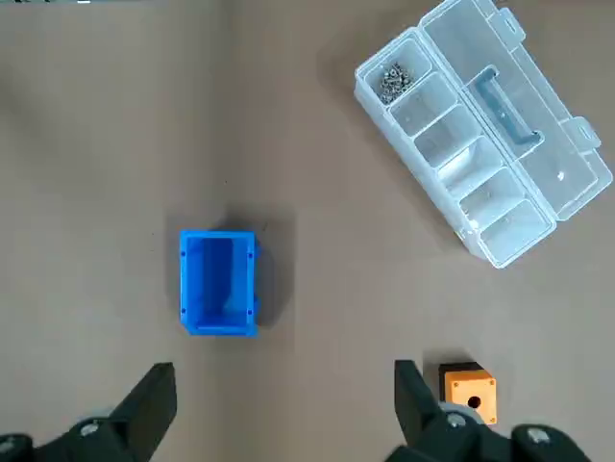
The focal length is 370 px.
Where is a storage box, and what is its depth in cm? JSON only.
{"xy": [479, 125], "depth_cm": 52.7}
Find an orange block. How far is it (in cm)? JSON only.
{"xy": [471, 389], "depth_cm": 59.1}
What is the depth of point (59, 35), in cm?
61.4
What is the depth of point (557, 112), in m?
0.554
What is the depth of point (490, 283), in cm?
64.0
